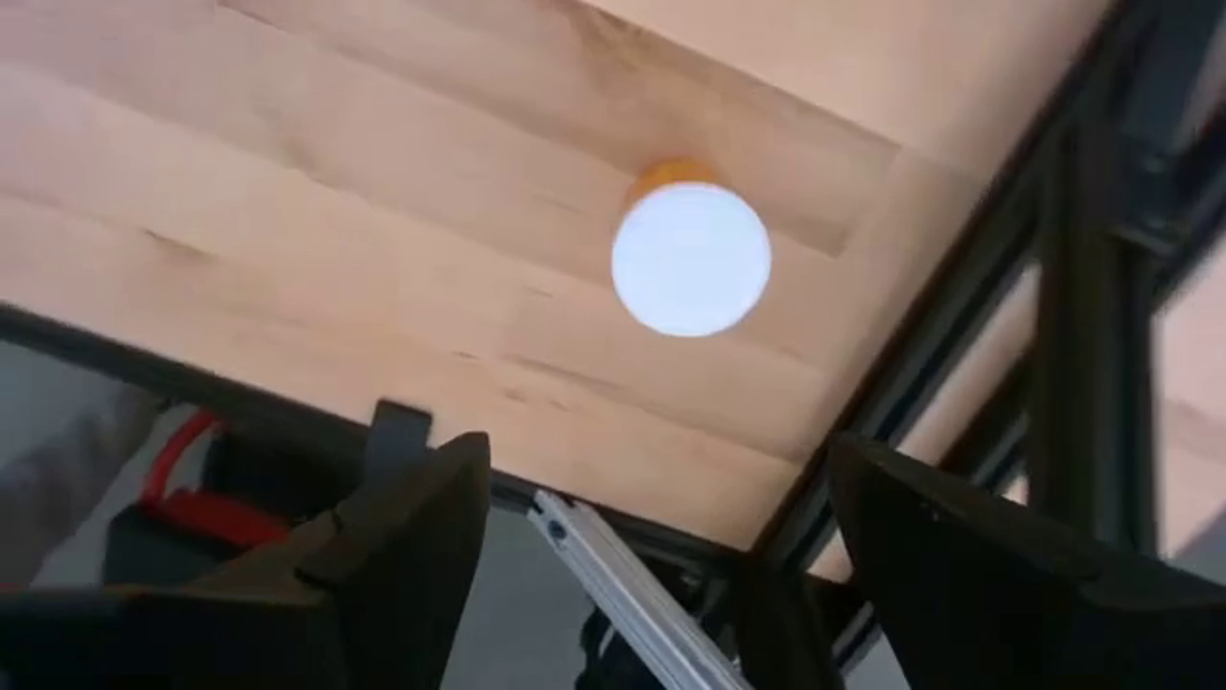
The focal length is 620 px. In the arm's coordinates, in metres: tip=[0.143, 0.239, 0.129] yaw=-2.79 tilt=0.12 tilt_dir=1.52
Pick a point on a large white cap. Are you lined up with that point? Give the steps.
Large white cap: at (692, 246)
Going straight down, the gripper lands at: (660, 294)
Error right in the picture ≈ 0.008 m
Error up in the picture ≈ 0.014 m
Picture right, in the arm's axes = (cos(yaw), sin(yaw)) = (cos(-2.79), sin(-2.79)) = (-0.939, -0.344)
Picture up, in the arm's axes = (-sin(yaw), cos(yaw)) = (0.344, -0.939)
Move = error right × picture right + error up × picture up = 0.008 × (-0.939, -0.344) + 0.014 × (0.344, -0.939) = (-0.003, -0.016) m
Goal = tip + move = (0.143, 0.239) + (-0.003, -0.016) = (0.140, 0.223) m
Distance to move = √((-0.003)² + (-0.016)²) = 0.016 m
Lined up (within 0.02 m)? 0.016 < 0.02, so yes
